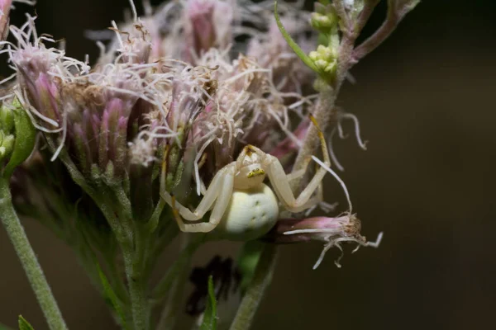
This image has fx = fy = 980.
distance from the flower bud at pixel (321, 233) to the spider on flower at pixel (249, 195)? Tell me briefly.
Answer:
~0.008 metres
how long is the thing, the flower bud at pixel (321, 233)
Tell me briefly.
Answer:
Estimated 0.010 metres.
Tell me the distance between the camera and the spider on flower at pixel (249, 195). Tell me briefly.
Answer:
Maybe 0.085 metres.
